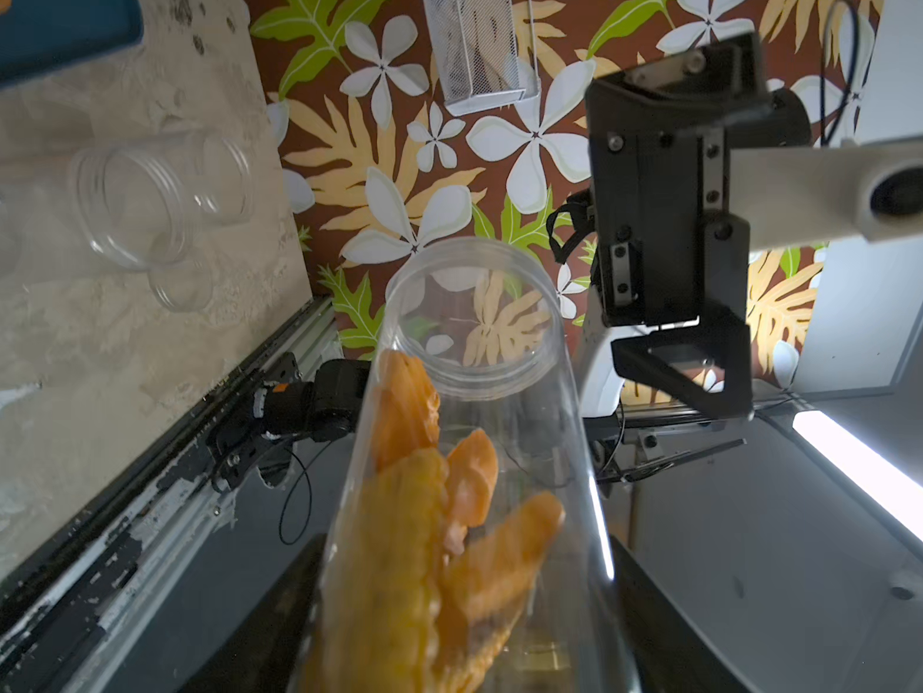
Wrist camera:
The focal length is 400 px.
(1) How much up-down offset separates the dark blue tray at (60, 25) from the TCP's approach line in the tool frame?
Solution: Approximately 14.9 centimeters up.
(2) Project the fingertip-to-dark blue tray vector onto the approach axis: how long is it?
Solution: Around 29.9 centimeters to go.
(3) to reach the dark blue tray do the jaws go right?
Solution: No.
